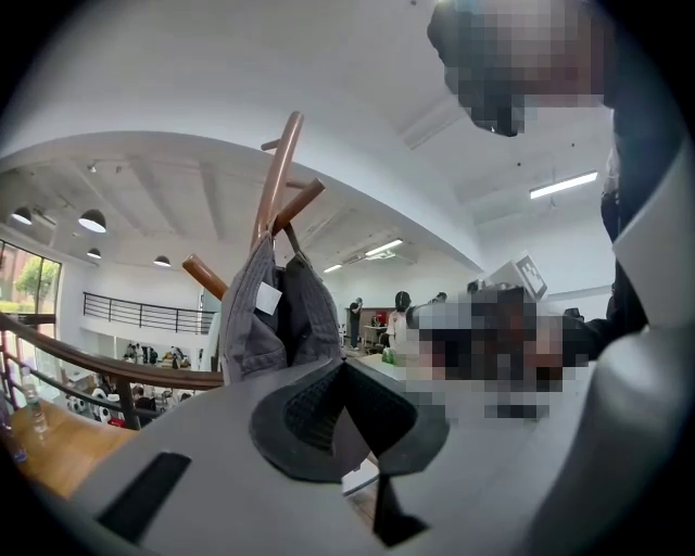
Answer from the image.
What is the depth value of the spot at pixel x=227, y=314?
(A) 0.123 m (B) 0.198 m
(A) 0.123 m
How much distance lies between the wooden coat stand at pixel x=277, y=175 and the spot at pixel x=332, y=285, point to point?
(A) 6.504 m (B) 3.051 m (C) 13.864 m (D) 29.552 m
(A) 6.504 m
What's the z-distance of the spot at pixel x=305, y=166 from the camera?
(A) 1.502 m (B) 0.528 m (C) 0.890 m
(C) 0.890 m
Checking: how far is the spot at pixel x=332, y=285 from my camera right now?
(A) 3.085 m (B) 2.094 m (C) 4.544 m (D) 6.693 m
(D) 6.693 m
